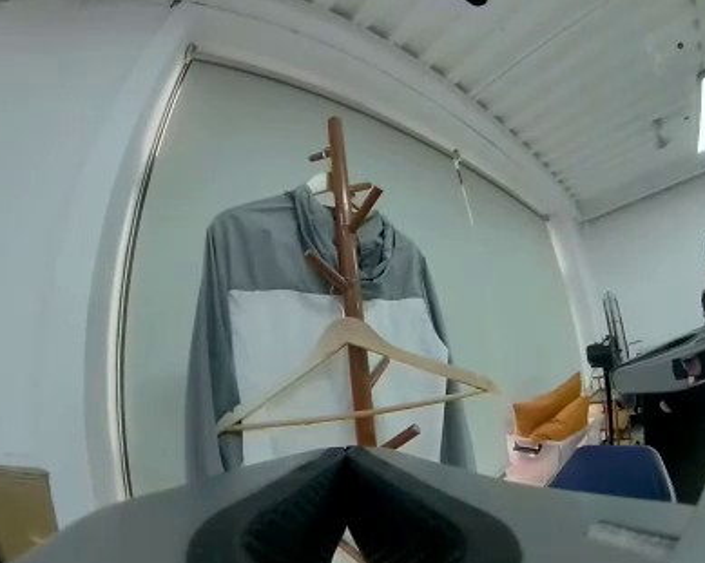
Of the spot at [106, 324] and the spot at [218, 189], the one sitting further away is the spot at [218, 189].
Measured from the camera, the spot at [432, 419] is 18.0 inches away.
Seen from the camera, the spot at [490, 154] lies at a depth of 80.6 inches.
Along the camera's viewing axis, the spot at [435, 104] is 64.0 inches out.
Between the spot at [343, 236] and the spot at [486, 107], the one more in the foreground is the spot at [343, 236].
